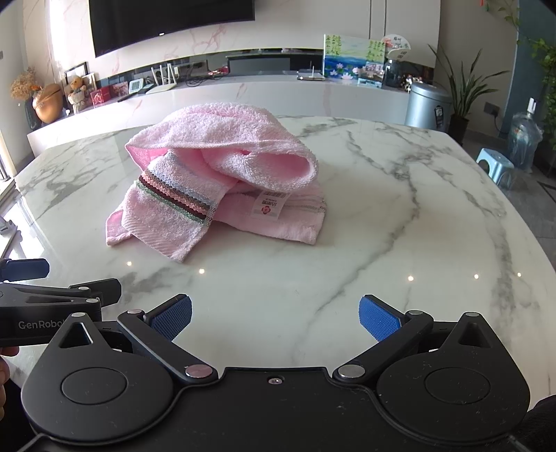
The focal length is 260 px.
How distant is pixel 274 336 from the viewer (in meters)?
0.176

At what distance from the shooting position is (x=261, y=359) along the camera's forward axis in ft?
0.535

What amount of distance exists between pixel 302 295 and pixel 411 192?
21.2 centimetres

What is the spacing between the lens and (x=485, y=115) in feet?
4.540

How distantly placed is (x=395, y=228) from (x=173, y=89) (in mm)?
1575

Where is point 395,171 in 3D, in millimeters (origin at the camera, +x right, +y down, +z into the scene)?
(172, -92, 341)

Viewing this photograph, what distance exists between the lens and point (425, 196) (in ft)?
0.973

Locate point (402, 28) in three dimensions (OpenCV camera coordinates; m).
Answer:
(0.791, -1.293, 1.096)

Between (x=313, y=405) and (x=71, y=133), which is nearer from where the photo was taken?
(x=313, y=405)

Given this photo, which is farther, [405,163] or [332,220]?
[405,163]

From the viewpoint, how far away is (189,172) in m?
0.227

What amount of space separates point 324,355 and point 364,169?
26.5 cm

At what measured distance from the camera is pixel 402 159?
0.369 meters

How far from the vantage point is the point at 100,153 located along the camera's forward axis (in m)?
0.443

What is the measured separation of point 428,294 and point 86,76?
2.406 metres

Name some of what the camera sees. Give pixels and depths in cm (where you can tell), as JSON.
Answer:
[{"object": "water jug", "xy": [523, 136]}, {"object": "grey bin", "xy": [427, 104], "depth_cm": 103.7}, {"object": "potted plant", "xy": [466, 87], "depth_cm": 113.1}, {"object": "long marble shelf", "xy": [243, 90], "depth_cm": 131.9}, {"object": "blue stool", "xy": [493, 163], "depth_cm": 101.0}]

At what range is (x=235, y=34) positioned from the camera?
1.253m

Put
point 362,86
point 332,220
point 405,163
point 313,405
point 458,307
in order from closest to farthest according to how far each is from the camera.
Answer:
1. point 313,405
2. point 458,307
3. point 332,220
4. point 405,163
5. point 362,86
